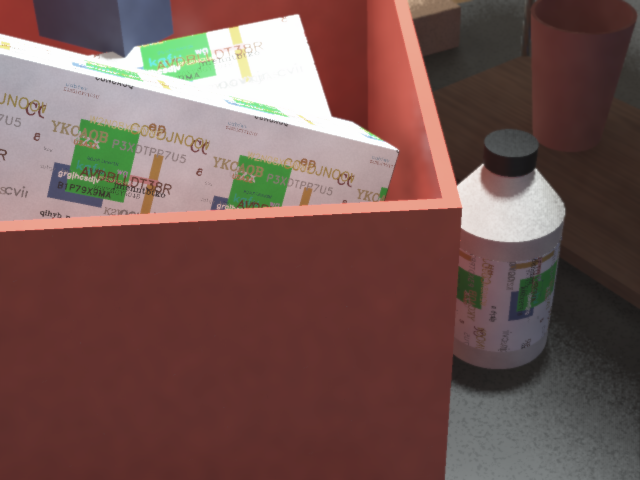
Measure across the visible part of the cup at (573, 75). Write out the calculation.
Actual size ≈ 6.5 cm
Endpoints: (532, 75), (619, 75)
Size in the image = 619 - 532 = 87 px
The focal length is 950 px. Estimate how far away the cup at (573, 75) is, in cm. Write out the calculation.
Distance = focal length · actual size / size in the image = 950 · 6.5 / 87 = 71.0 cm
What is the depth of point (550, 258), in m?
0.553
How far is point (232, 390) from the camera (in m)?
0.410
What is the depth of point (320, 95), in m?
0.594
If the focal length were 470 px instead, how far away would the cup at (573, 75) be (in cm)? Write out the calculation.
Distance = focal length · actual size / size in the image = 470 · 6.5 / 87 = 35.1 cm
